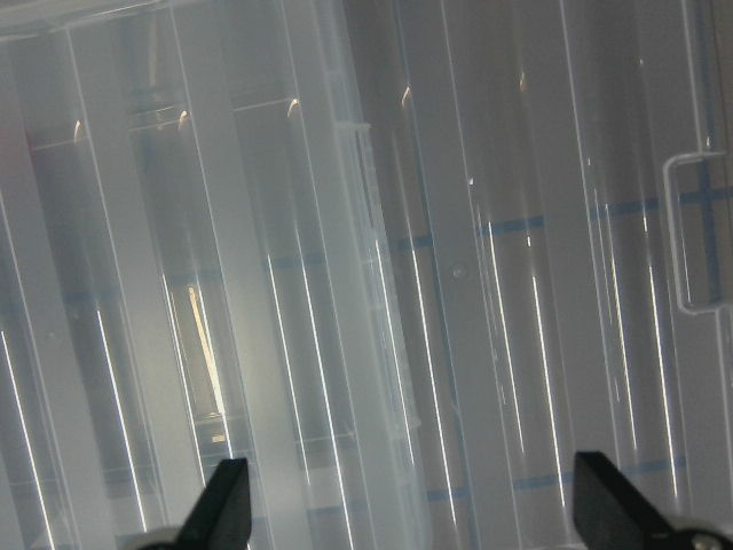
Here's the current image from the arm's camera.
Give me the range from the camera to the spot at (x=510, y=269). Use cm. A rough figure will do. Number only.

47

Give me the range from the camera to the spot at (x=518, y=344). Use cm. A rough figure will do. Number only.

48

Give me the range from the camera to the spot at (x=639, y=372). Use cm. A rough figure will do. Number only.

48

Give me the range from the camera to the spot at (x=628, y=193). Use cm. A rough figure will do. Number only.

46

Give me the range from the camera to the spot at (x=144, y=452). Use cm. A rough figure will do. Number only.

47

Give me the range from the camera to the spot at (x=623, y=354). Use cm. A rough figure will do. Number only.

48

